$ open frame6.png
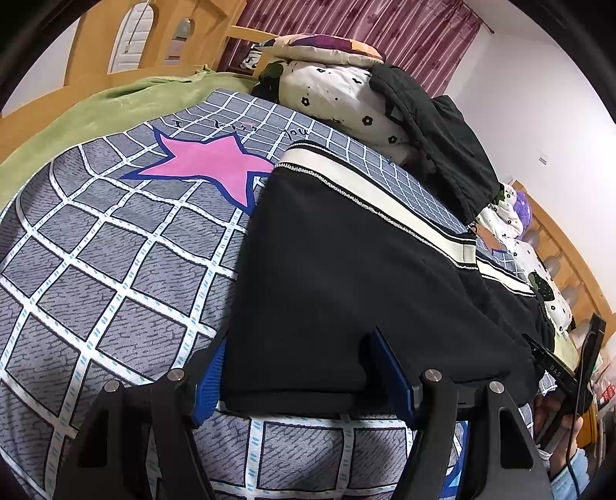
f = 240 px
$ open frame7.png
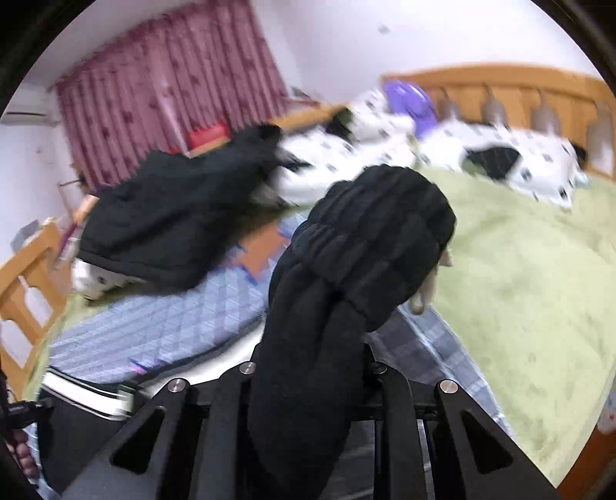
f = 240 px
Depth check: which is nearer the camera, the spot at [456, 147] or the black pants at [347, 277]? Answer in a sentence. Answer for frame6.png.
The nearer to the camera, of the spot at [456, 147] and the black pants at [347, 277], is the black pants at [347, 277].
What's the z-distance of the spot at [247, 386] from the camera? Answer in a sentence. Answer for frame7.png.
The camera is separated from the spot at [247, 386] by 7.2 cm.
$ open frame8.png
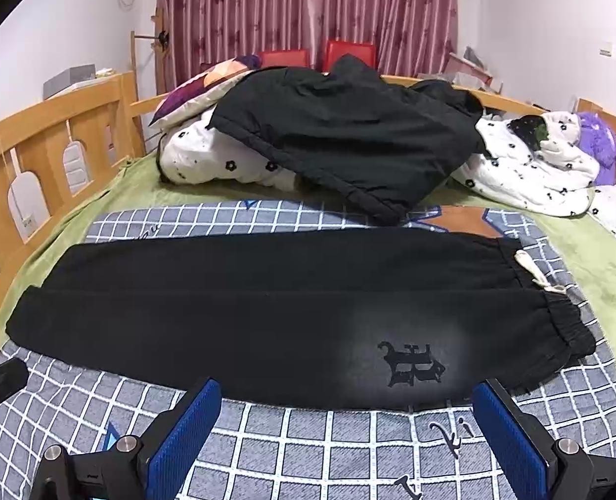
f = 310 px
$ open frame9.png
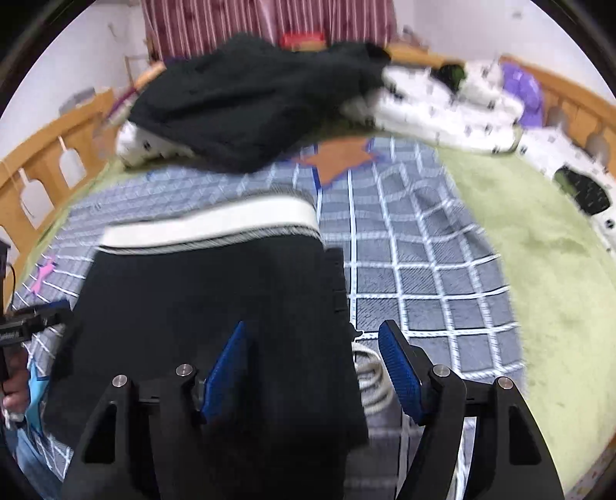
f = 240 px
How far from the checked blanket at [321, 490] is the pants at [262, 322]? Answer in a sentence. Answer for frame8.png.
In the real scene, the pants at [262, 322] and the checked blanket at [321, 490] are separated by 18.8 cm, point to point.
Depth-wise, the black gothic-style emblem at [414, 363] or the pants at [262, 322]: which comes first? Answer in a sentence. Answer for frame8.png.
Of the black gothic-style emblem at [414, 363] and the pants at [262, 322], the shallower in depth is the black gothic-style emblem.
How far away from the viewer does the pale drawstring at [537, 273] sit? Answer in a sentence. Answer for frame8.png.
The depth of the pale drawstring at [537, 273] is 37.4 cm.
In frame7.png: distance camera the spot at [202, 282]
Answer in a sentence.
The depth of the spot at [202, 282] is 43.2 cm.
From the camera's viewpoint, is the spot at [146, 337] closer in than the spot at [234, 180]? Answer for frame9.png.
Yes.
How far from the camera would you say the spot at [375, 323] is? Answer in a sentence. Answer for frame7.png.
Seen from the camera, the spot at [375, 323] lies at a depth of 8.1 cm.
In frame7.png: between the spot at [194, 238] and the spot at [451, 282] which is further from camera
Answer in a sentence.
Comparing the spot at [194, 238] with the spot at [451, 282], the object at greater depth is the spot at [194, 238].
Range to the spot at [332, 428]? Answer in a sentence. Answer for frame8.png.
The camera is separated from the spot at [332, 428] by 25.1 cm.
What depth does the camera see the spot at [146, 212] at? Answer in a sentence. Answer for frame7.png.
The spot at [146, 212] has a depth from the camera of 42.0 cm.
